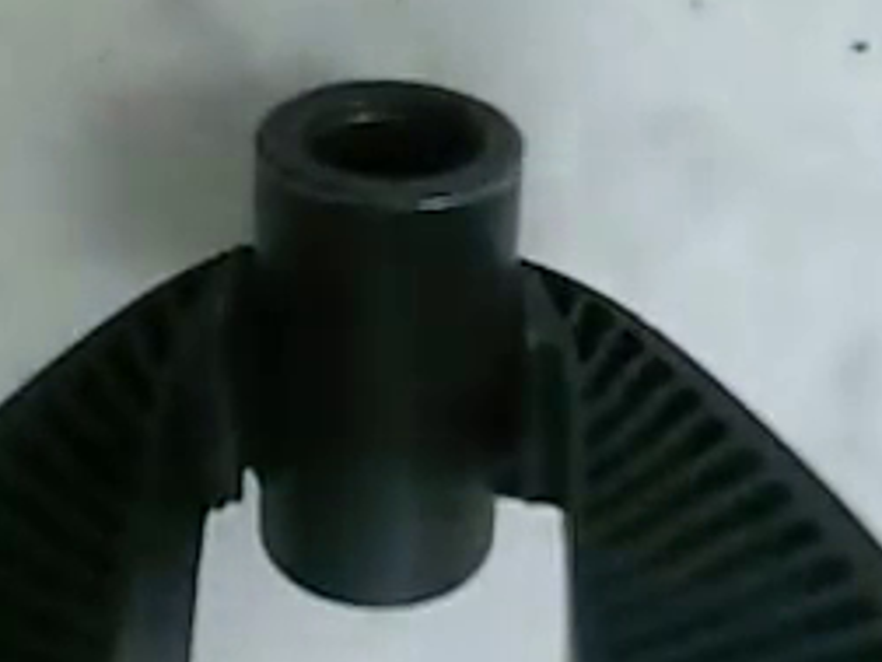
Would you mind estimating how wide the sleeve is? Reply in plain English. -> It's about 20 mm across.
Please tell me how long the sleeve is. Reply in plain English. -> 40 mm, roughly.
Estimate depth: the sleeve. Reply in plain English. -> About 113 mm from the camera.
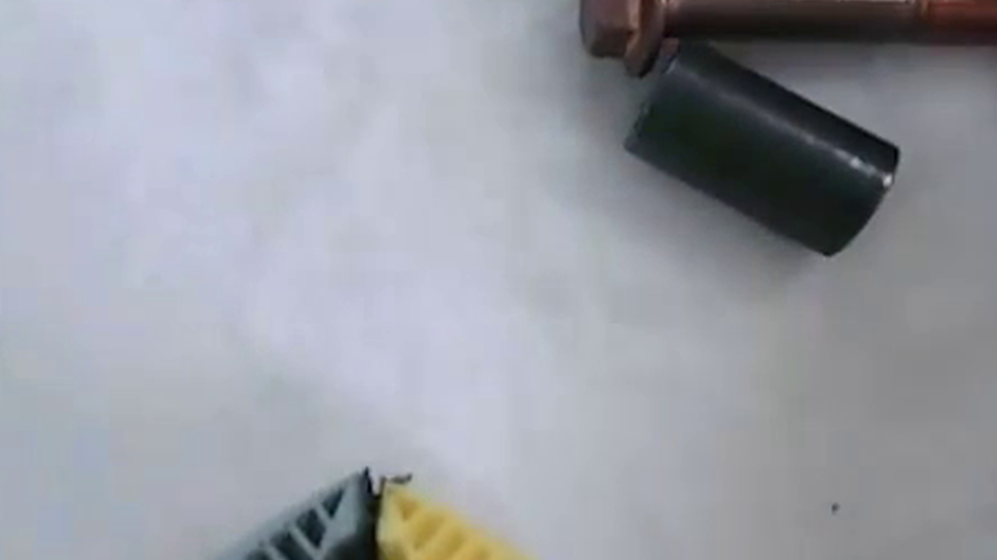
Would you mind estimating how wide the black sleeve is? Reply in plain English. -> It's about 18 mm across.
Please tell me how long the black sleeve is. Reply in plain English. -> 35 mm, roughly.
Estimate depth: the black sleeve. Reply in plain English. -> About 140 mm from the camera.
